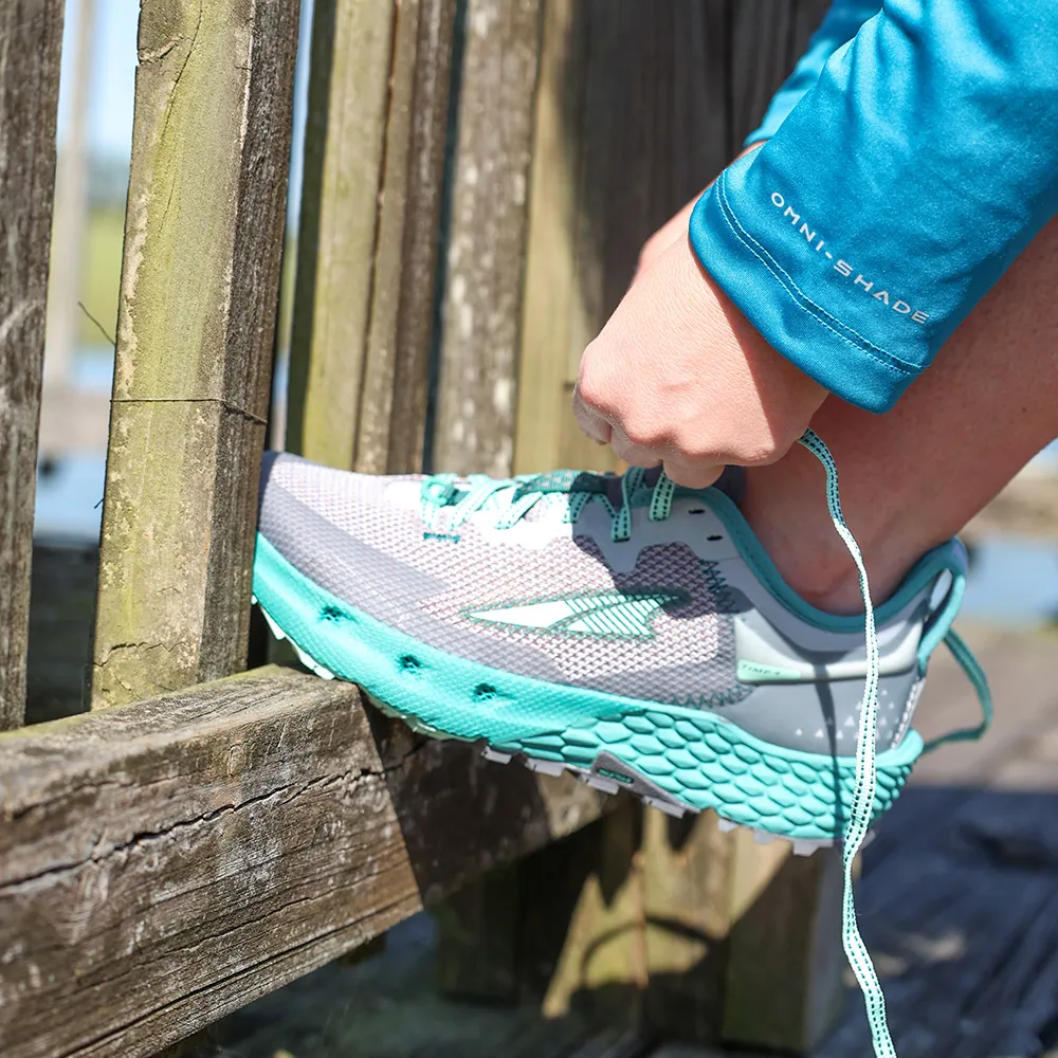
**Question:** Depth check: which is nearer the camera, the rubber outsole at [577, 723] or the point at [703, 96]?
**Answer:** The rubber outsole at [577, 723].

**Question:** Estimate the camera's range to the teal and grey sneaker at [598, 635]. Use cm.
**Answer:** About 79.7 centimeters.

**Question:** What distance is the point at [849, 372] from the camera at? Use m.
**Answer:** About 0.715 meters.

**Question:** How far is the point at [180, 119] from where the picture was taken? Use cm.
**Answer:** About 73.7 centimeters.

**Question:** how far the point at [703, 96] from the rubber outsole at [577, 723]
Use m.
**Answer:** About 0.402 meters.

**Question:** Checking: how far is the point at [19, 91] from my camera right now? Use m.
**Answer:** About 0.668 meters.

